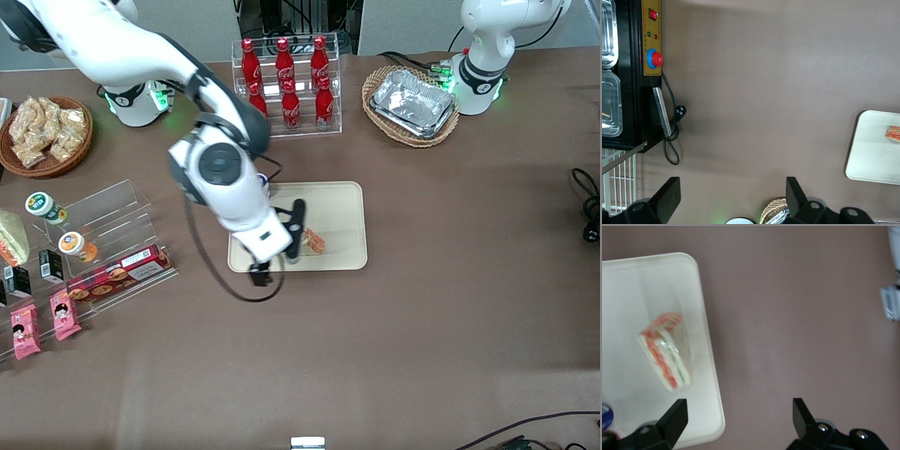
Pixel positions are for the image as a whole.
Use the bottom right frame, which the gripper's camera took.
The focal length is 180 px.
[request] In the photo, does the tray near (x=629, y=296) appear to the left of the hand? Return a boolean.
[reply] true
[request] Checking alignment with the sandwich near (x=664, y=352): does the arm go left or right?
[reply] Confirmed: left.
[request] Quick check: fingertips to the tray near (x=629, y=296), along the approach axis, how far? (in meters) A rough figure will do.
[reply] About 0.21 m.
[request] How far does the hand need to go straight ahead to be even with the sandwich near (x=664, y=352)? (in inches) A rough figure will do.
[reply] 5 in.
